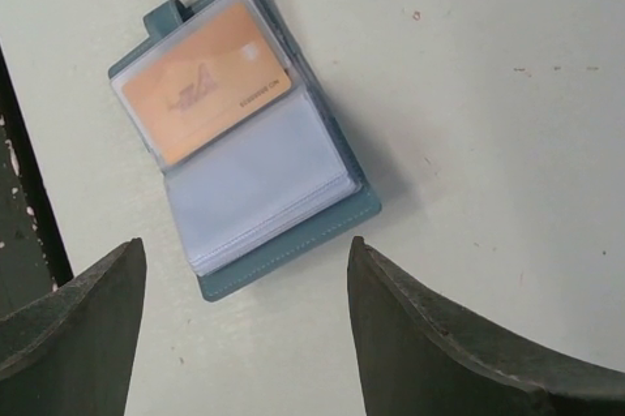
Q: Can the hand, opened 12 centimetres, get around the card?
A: yes
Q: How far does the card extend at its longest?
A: around 8.5 centimetres
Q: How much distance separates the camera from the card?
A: around 30.9 centimetres
